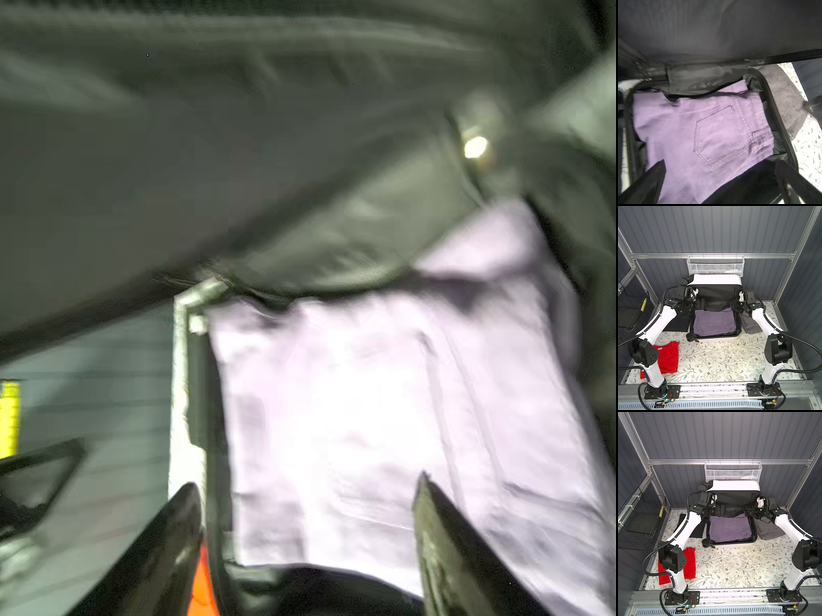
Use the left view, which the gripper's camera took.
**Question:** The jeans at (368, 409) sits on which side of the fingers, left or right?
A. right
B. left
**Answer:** A

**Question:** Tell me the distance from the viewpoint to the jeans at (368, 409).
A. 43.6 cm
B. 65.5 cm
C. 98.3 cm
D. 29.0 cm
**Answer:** D

